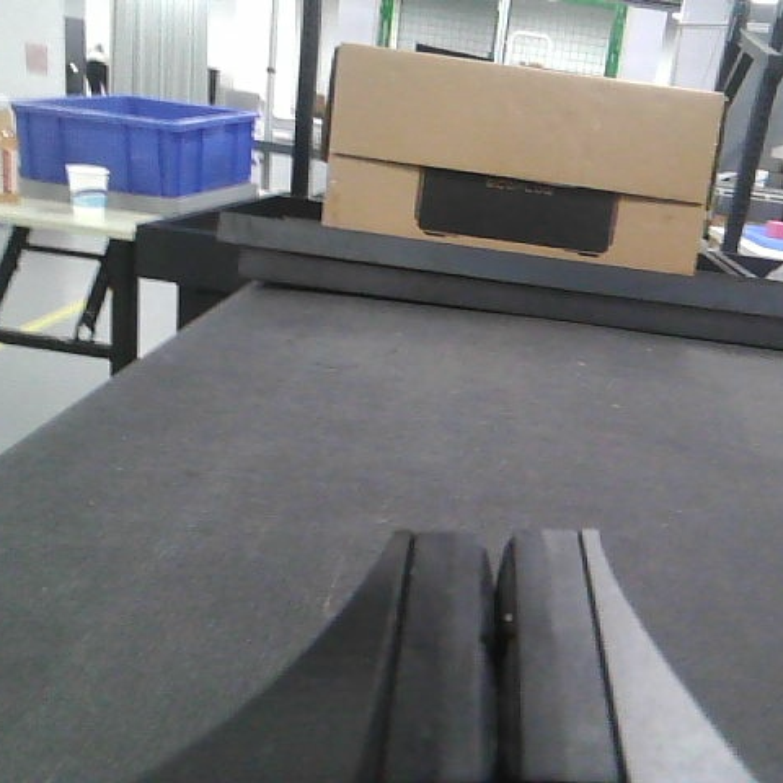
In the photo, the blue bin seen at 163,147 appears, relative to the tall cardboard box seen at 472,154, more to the left.
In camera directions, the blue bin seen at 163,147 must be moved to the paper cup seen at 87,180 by 0.106 m left, 0.073 m down and 0.065 m back.
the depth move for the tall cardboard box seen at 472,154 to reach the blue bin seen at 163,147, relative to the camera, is farther
